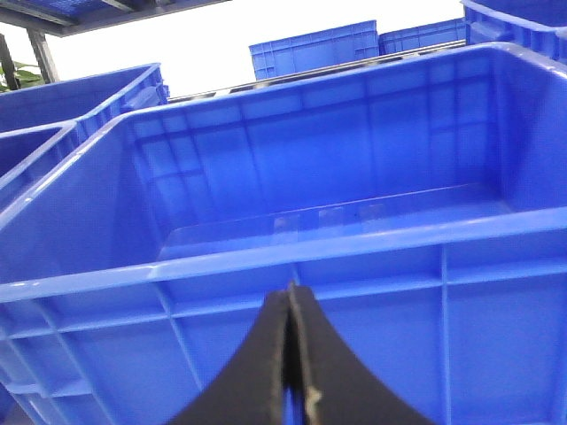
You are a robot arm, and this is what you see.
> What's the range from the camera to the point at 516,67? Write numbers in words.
forty centimetres
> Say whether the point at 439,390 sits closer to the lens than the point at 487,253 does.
nope
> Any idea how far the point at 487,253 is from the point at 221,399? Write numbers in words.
seventeen centimetres
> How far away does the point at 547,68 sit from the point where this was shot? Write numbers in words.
thirty-five centimetres
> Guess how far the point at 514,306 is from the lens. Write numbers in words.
twenty-two centimetres
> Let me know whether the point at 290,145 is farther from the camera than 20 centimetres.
yep
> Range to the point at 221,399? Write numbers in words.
seven centimetres
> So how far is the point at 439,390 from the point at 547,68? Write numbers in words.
twenty-seven centimetres
